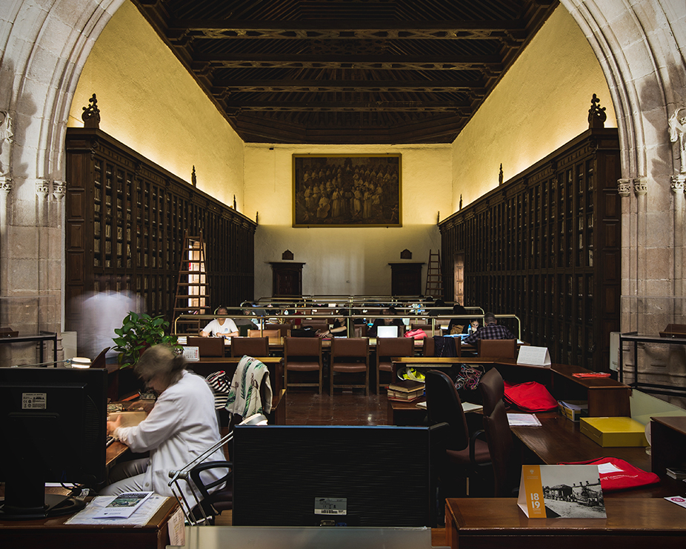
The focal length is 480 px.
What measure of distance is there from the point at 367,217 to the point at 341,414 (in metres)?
15.5

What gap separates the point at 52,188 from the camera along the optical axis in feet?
18.7

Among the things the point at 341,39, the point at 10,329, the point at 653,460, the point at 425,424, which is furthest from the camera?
the point at 341,39

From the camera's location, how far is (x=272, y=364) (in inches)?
229

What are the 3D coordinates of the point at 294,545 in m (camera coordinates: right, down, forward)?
(-0.17, 0.94, 1.66)

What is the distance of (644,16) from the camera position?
537 centimetres

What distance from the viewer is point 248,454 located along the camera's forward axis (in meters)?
1.73

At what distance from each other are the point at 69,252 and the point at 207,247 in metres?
6.92

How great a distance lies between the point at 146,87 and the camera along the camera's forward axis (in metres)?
10.5

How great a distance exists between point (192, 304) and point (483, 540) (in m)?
11.8

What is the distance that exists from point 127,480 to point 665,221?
19.4ft

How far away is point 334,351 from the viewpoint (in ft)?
24.4

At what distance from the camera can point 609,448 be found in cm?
319

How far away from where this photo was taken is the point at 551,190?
9223mm

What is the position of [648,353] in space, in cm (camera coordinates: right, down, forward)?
(358, 92, 561)

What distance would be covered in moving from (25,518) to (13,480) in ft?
0.49

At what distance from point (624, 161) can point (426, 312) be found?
7420mm

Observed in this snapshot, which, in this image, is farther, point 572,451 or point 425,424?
point 425,424

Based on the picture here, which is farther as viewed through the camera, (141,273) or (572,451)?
(141,273)

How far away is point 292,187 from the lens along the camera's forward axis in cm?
2111

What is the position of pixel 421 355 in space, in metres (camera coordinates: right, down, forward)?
(1.27, 1.30, 7.69)

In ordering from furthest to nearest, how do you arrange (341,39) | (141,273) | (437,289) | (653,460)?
(437,289) > (341,39) > (141,273) > (653,460)

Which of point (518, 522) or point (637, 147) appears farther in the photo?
point (637, 147)
